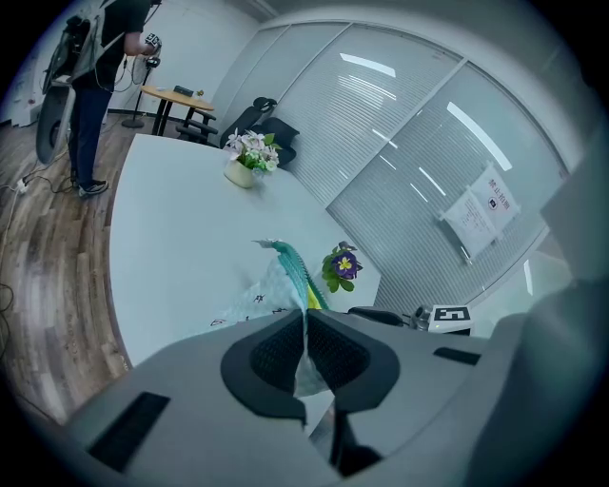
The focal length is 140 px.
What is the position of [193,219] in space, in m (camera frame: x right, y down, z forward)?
(-0.258, -0.052, 0.290)

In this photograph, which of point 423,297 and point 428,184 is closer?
point 428,184

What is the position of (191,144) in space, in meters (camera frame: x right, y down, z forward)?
(-0.501, -0.439, 0.476)

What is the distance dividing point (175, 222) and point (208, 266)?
0.434 ft

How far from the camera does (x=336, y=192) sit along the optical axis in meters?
0.931

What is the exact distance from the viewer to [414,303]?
740mm

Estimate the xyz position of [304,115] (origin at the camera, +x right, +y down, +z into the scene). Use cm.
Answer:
(0.7, -103.9, 96.3)

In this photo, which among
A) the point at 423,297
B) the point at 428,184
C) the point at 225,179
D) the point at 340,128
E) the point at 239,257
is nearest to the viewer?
the point at 239,257

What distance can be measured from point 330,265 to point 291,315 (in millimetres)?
254

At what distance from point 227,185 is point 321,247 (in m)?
0.428

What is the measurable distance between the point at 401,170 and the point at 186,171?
3.399ft

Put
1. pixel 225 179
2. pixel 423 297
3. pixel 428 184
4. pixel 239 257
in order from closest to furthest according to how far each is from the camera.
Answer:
1. pixel 239 257
2. pixel 225 179
3. pixel 428 184
4. pixel 423 297

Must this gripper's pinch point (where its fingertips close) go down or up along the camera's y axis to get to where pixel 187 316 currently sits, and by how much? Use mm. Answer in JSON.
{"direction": "down", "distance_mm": 64}

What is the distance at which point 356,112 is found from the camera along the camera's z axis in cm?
76.2

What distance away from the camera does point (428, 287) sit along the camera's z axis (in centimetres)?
69.1

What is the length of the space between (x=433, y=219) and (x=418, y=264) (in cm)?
28.2

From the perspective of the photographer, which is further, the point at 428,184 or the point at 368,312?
the point at 428,184

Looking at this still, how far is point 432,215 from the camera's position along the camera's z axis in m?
0.649

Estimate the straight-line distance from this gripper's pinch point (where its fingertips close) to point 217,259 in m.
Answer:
0.249

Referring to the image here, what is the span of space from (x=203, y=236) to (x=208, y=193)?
0.171m

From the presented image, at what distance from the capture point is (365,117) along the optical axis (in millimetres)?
739

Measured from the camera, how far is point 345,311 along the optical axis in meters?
0.413

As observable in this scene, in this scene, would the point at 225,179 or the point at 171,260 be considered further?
the point at 225,179

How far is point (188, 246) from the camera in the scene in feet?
0.805

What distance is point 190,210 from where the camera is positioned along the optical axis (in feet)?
0.975

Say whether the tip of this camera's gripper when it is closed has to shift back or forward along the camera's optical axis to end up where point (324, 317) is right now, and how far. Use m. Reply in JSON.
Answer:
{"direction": "back", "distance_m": 0.020}

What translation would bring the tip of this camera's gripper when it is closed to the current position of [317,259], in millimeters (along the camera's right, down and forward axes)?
(43, 11, 400)
